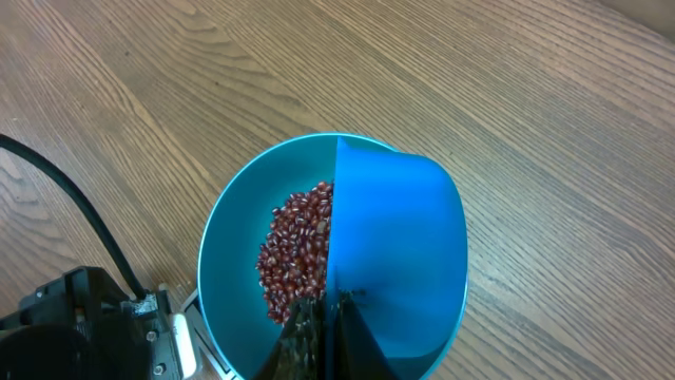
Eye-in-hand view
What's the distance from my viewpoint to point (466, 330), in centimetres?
27.5 centimetres
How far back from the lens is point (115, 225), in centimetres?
36.0 centimetres
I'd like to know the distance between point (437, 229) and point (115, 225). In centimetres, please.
36.8 centimetres
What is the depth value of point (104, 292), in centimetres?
25.2 centimetres
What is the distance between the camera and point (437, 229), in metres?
0.103 metres
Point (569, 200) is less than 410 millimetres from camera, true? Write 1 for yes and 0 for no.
1
